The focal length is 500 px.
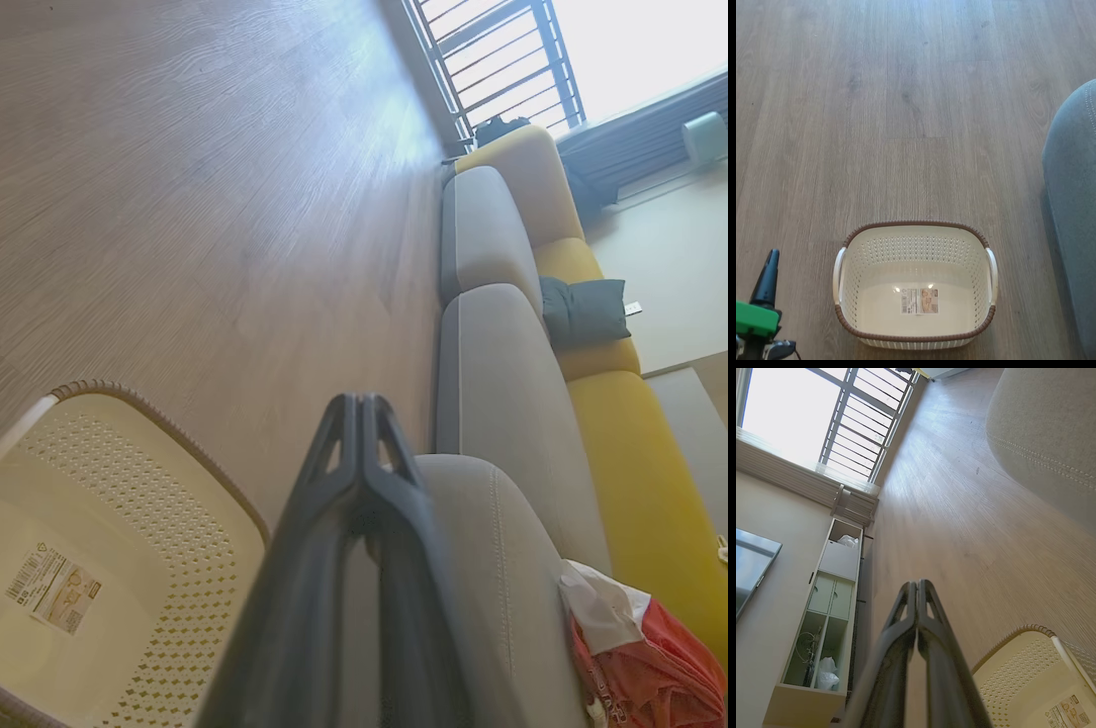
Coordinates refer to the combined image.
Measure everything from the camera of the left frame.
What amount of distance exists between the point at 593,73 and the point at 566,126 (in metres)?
0.34

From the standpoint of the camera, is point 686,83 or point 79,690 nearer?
point 79,690

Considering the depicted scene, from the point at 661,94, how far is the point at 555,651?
11.494ft

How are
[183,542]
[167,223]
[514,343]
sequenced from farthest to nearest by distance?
[514,343] → [167,223] → [183,542]

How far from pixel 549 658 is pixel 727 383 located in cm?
206.1

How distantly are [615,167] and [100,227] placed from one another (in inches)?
133.62

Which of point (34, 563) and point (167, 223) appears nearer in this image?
point (34, 563)

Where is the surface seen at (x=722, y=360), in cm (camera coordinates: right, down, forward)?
(151.4, -1.0, 203.5)

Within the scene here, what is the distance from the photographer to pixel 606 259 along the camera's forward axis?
9.195 feet

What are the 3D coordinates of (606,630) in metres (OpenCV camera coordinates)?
(0.299, 0.331, 0.607)

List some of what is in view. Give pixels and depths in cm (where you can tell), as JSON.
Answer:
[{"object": "clothing", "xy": [649, 669], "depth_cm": 57.2}, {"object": "yellow backrest", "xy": [640, 476], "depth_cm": 155.1}, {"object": "dark cushion", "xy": [582, 310], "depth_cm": 203.2}, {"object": "grey seat", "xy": [519, 567], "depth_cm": 62.8}, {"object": "window", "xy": [640, 52]}]

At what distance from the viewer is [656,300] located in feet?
7.86

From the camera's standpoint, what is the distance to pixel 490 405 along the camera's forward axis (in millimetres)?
1356

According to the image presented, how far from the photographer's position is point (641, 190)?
10.156 ft

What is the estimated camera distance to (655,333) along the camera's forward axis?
2.25 metres

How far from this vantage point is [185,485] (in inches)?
20.02

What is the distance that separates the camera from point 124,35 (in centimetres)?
78.4

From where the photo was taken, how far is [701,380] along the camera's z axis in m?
2.10
